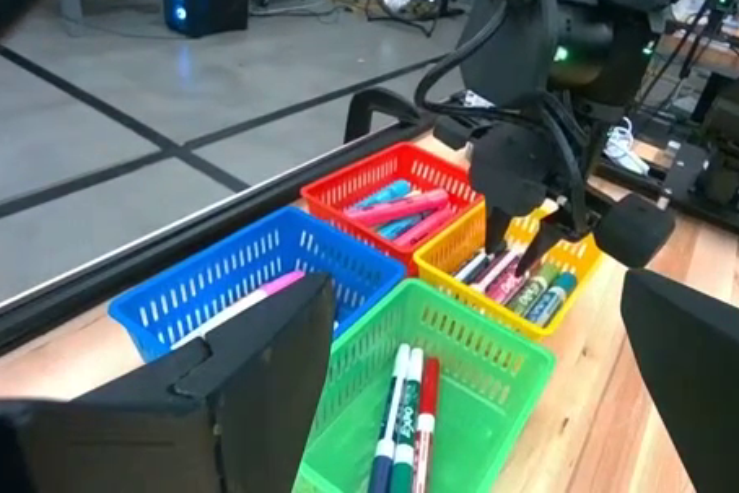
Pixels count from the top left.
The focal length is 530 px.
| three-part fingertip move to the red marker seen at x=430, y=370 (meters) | 0.015 to the left / 0.174 down / 0.204 forward |
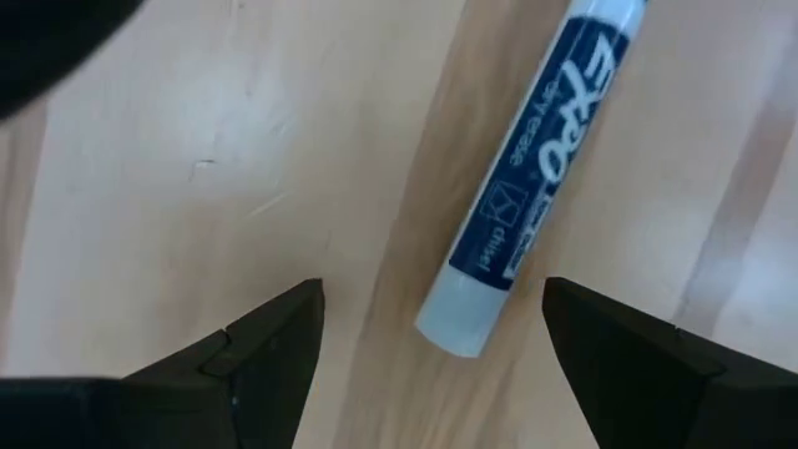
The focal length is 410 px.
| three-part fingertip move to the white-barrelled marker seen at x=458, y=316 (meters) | 0.005 to the right / 0.003 down / 0.004 back |
